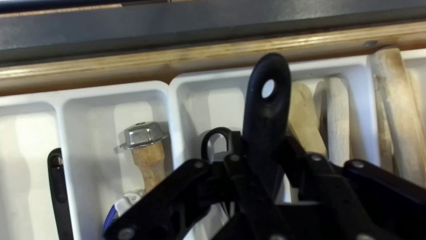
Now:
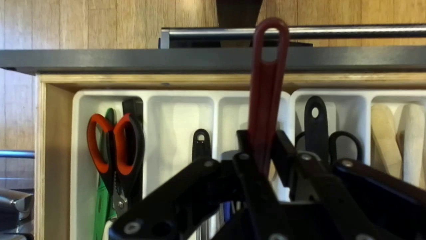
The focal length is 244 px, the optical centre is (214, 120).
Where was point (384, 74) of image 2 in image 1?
[279, 39]
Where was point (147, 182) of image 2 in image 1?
out of view
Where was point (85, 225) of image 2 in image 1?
out of view
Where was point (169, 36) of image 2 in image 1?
out of view
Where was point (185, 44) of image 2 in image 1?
out of view
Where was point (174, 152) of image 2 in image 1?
[26, 186]
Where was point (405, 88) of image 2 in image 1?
[317, 58]
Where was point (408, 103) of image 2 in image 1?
[327, 77]
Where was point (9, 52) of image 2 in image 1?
out of view
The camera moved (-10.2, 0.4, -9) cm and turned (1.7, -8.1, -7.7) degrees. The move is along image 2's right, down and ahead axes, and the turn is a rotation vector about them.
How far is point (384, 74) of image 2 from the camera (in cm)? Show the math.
Match in image 1: (279, 39)
Lens distortion: small
With the camera's turn undone = (279, 39) rotated by (-1.7, 8.1, 7.7) degrees = (327, 55)
Parallax in x = 327 - 384 = -57 px
Pixels from centre = 327 - 214 = 113 px
Depth = (focal length * move right - pixels from centre * move ahead) / parallax = (244 * (-10.2) - 113 * (-9)) / (-57) = (-2488.8 - (-1017)) / (-57) = -1471.8 / (-57) = 25.8 cm
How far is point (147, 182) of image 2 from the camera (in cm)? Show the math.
Match in image 1: out of view, so can't triangulate
Depth by eye ~ 32.5 cm
